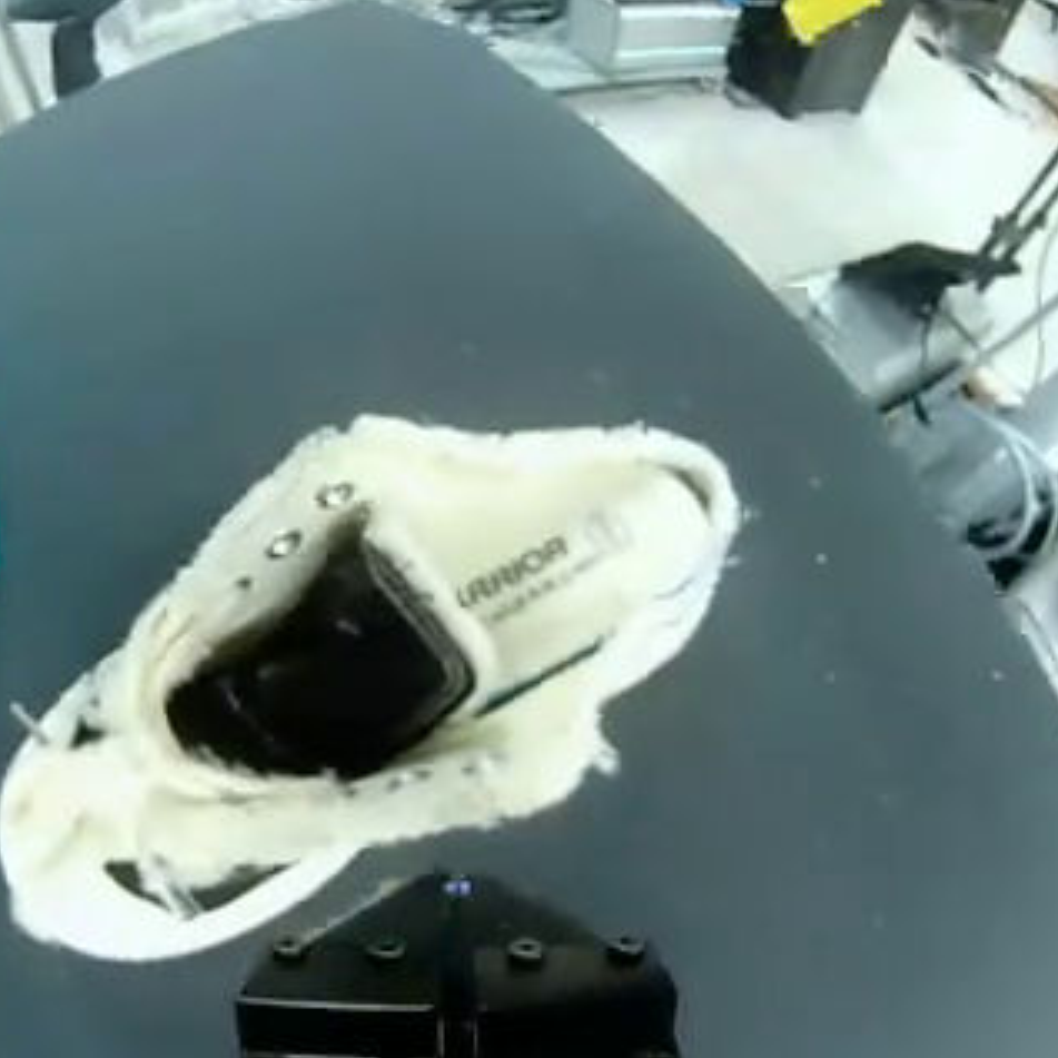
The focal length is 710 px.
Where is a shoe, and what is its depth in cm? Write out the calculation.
Location: (295, 655)
Edge pixels: (277, 470), (430, 836)
Size in pixels = √((430 − 277)² + (836 − 470)²) = 397 px
True size ≈ 8.8 cm
Distance = focal length × true size ÷ size in pixels = 710 × 8.8 ÷ 397 = 15.7 cm
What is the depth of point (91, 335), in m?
0.288
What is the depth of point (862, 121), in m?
1.593
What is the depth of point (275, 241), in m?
0.306
